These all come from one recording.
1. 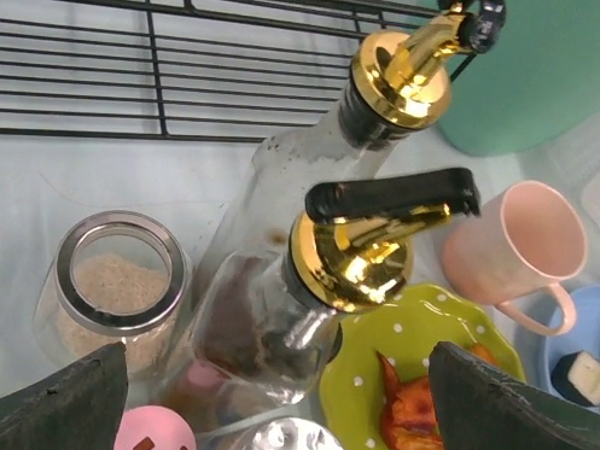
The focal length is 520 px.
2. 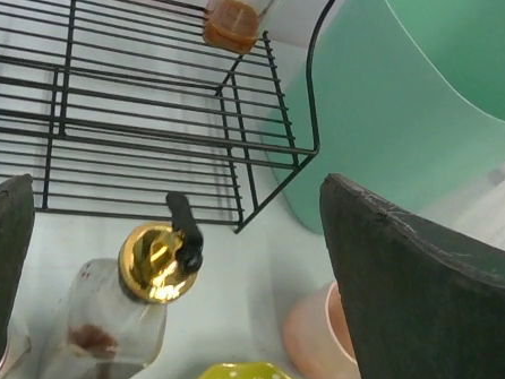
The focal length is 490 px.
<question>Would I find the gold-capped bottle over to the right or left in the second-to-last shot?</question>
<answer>Right.</answer>
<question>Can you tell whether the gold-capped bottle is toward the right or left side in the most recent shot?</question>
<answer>Left.</answer>
